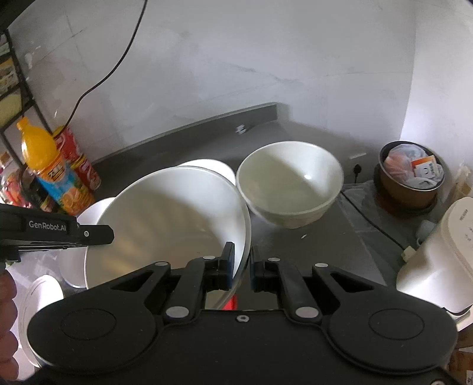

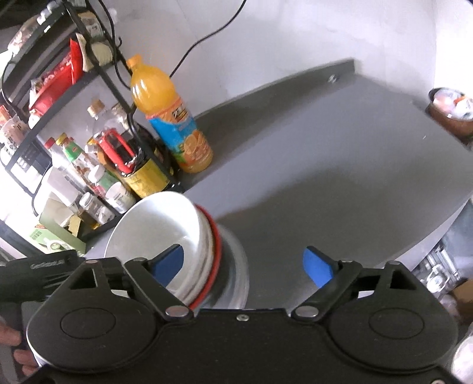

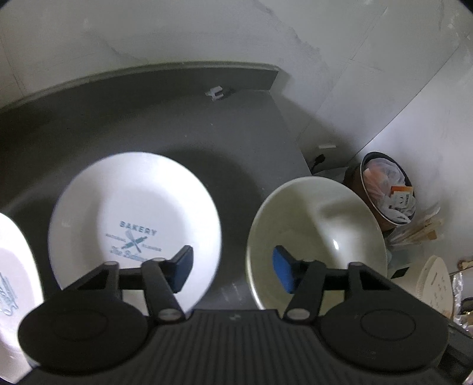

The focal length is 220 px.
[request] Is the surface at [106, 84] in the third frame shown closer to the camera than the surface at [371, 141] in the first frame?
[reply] yes
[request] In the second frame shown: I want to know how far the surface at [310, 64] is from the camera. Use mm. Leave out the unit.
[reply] 519
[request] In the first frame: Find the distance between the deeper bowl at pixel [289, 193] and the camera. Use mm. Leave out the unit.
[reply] 371
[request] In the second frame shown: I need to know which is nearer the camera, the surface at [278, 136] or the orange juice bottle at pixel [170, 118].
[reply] orange juice bottle at pixel [170, 118]
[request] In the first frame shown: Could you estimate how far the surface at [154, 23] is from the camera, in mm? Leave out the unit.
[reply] 326
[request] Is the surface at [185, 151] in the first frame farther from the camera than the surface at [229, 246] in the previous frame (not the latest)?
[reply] yes
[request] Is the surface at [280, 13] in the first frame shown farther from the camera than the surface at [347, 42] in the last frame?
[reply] yes
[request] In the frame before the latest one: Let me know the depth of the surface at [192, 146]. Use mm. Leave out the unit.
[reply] 431
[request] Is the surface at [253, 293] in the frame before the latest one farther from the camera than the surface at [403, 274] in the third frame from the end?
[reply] no
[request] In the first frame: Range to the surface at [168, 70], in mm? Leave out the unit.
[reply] 411
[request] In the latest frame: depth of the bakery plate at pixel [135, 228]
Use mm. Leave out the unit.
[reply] 205
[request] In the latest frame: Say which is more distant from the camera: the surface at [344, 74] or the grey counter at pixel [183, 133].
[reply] surface at [344, 74]
